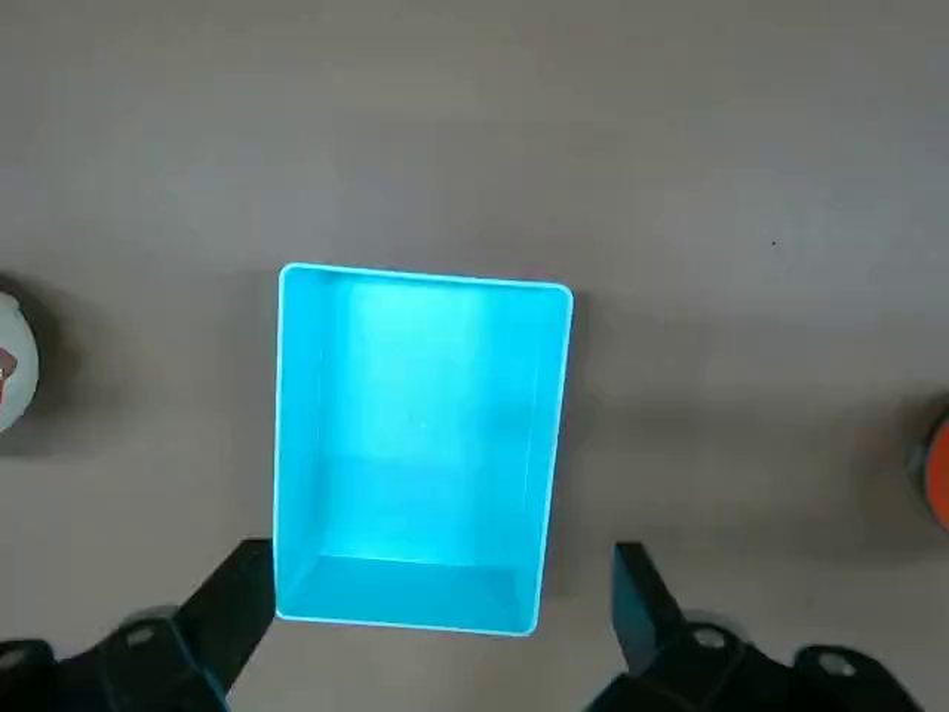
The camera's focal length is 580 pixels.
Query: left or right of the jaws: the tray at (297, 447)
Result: Left, as far as I can tell.
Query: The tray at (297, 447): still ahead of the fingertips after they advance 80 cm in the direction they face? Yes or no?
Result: No.
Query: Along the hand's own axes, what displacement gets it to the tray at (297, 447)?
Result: It's 16.6 cm left, 7.5 cm down and 37.2 cm forward.
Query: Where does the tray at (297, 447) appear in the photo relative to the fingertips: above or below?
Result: In the photo, the tray at (297, 447) is above the fingertips.
